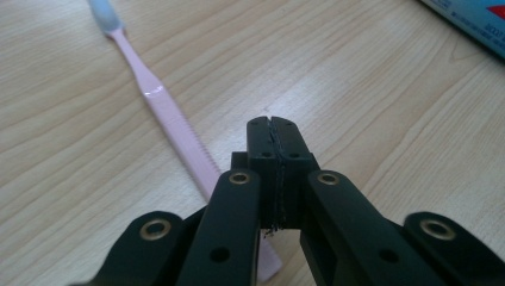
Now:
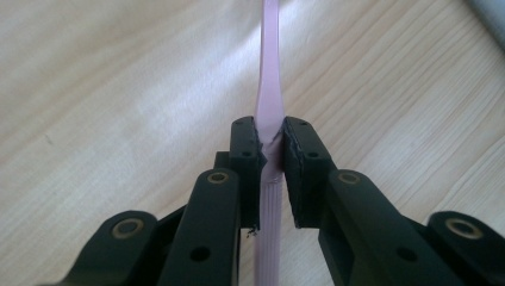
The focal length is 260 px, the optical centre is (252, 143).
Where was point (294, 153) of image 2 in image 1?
on the gripper
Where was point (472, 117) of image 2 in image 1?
[414, 62]
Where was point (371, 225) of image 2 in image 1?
on the gripper
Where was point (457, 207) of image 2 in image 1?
[423, 158]
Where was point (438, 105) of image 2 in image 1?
[372, 48]
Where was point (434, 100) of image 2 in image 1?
[366, 44]
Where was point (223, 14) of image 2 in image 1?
out of view
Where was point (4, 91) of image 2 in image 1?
out of view
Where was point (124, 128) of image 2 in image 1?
out of view
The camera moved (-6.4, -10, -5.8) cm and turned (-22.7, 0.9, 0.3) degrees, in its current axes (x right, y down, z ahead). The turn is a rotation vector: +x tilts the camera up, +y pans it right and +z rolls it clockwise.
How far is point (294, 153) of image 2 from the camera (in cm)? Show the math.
Same point in image 1: it moves with the camera, so can't triangulate
Depth ~ 9.0 cm
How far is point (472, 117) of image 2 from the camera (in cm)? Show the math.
Same point in image 1: (414, 62)
Lens distortion: small
With the camera's turn undone = (414, 62) rotated by (22.7, -0.9, -0.3) degrees = (446, -74)
Parallax in y = -74 - 117 = -191 px
Pixels from centre = -74 - 143 = -217 px
Depth = (focal length * move down - pixels from centre * move ahead) / parallax = (260 * (-10) - (-217) * (-5.8)) / (-191) = (-2600 - 1258.6) / (-191) = -3858.6 / (-191) = 20.2 cm
